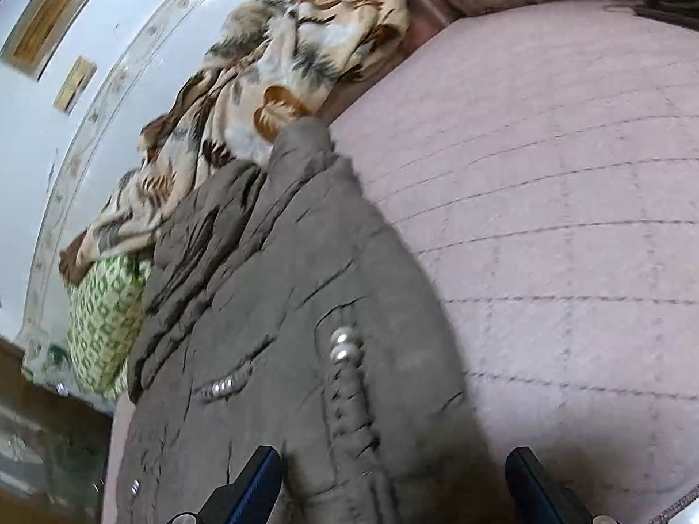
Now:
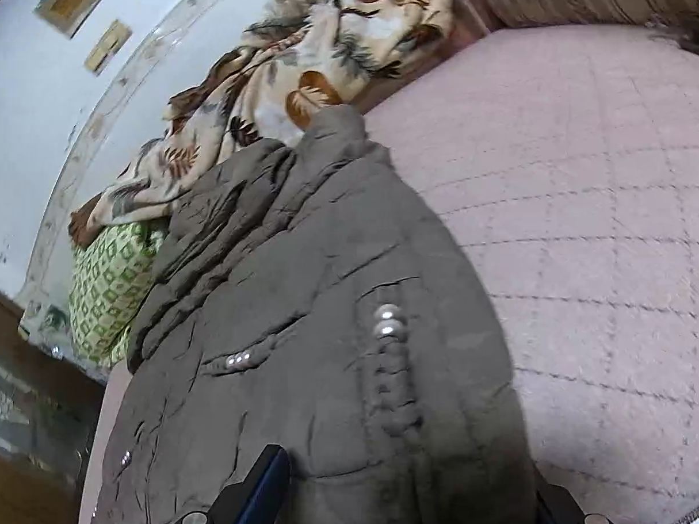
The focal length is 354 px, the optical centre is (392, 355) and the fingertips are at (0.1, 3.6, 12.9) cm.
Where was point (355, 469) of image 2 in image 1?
[324, 490]
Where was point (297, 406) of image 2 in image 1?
[273, 431]
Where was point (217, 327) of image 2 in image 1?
[204, 354]
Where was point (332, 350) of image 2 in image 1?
[299, 373]
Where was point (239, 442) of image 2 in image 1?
[229, 465]
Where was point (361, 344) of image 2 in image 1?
[322, 368]
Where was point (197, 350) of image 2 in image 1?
[188, 378]
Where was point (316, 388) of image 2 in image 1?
[288, 412]
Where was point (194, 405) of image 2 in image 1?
[189, 432]
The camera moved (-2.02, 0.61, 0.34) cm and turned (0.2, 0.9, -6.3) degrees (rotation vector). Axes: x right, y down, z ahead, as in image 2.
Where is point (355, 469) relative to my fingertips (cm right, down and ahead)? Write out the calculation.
In image 1: (324, 490)
Lens distortion: too large to triangulate
Depth ~ 10.9 cm
Right of the camera ~ -1.2 cm
Down from the camera ~ 3.7 cm
Offset = (right, down, depth) - fingertips = (-1.2, 3.7, 10.9) - (0.1, 3.6, 12.9) = (-1.3, 0.1, -2.0) cm
Between the fingers? yes
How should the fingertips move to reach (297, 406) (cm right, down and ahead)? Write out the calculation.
In image 1: (273, 431)
Lens distortion: too large to triangulate
Depth ~ 14.4 cm
Right of the camera ~ -4.0 cm
Down from the camera ~ 2.2 cm
Offset = (right, down, depth) - fingertips = (-4.0, 2.2, 14.4) - (0.1, 3.6, 12.9) = (-4.1, -1.4, 1.5) cm
Between the fingers? no
